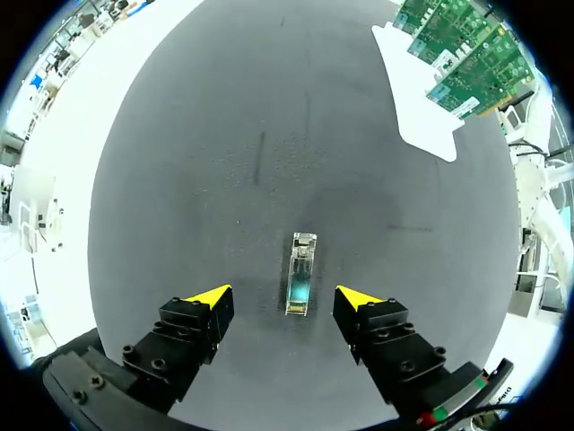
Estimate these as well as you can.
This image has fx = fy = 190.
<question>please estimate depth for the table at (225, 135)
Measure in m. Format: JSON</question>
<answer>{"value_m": 0.130}</answer>
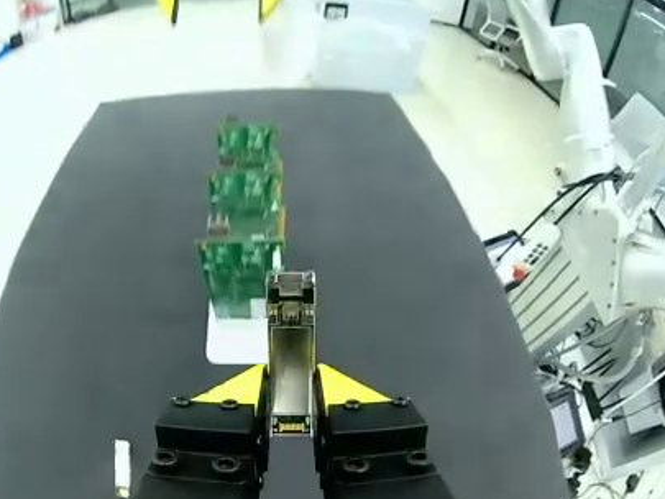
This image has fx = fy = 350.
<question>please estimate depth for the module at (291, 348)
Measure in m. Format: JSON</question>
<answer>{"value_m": 0.104}</answer>
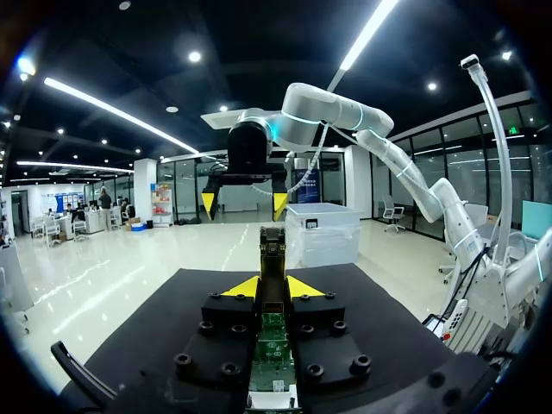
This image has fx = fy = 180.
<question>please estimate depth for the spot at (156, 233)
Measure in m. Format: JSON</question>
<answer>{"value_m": 4.372}</answer>
